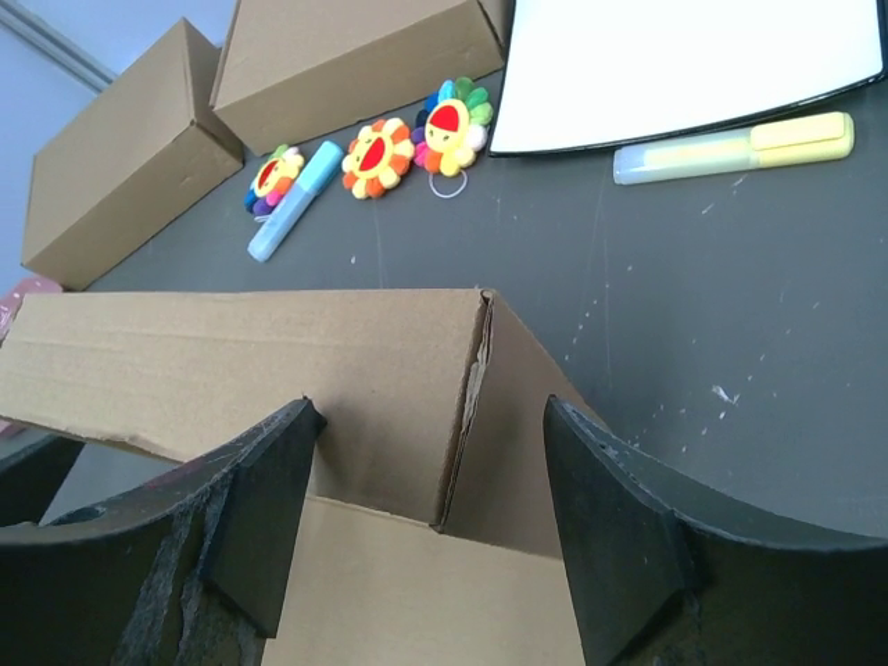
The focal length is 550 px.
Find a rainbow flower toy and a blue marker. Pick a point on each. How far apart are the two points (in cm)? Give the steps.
Rainbow flower toy: at (279, 172), depth ≈ 46.9 cm
Blue marker: at (315, 176), depth ≈ 45.3 cm
Offset across the image ≈ 3.6 cm
Depth offset = 46.9 - 45.3 = 1.6 cm
Distance = √(offset across the image² + depth offset²) = √(3.6² + 1.6²) = 3.9 cm
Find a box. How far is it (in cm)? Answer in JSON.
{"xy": [310, 68], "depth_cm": 42.8}
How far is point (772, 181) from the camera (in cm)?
29.0
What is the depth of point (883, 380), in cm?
23.9
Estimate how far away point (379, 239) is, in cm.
41.5
